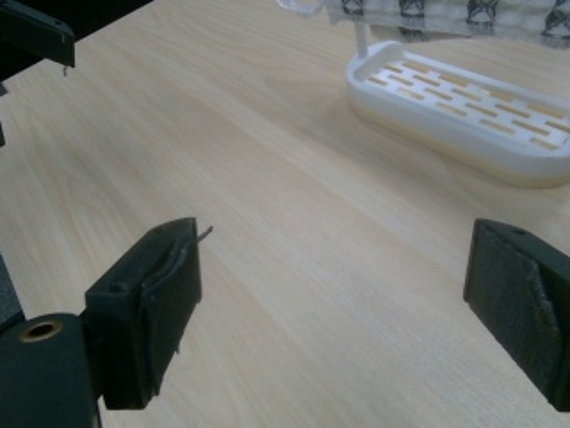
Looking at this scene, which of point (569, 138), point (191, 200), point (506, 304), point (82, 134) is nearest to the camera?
point (506, 304)

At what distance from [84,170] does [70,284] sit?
4.29 inches

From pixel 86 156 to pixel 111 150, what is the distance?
0.022 meters

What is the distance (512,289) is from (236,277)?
0.533 feet

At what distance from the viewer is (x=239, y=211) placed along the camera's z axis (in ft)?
0.826

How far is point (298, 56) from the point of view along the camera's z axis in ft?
1.153

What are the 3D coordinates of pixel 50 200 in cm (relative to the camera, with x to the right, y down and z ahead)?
(-18.0, -1.0, 30.1)

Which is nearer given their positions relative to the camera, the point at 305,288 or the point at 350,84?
the point at 305,288

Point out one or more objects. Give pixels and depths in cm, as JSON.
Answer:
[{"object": "cloth", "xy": [472, 18], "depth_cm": 18.2}]

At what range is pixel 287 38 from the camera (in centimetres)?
37.5

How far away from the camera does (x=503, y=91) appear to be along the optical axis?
0.812 ft

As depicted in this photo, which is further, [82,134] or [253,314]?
[82,134]

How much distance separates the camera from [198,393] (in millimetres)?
187

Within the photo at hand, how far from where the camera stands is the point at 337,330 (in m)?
0.190

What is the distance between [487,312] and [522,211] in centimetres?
14.5

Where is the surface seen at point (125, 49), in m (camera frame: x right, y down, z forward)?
(-0.179, -0.185, 0.439)

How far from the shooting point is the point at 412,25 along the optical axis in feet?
0.655

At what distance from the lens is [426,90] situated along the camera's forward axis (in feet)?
0.877
